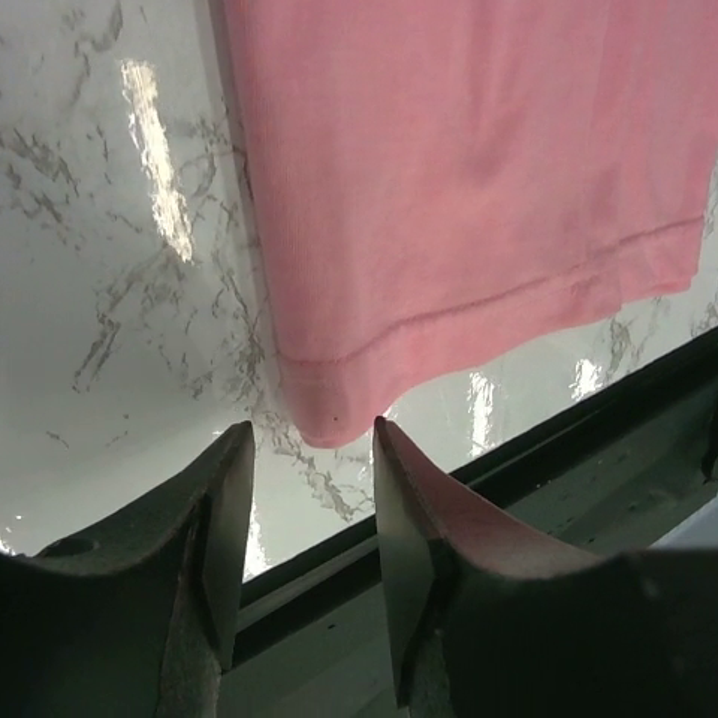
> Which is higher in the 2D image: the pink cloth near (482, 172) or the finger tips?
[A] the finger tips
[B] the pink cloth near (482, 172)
B
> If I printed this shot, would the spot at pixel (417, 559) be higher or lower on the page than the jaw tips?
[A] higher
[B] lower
B
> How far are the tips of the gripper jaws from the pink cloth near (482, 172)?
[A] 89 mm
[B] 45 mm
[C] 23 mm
A
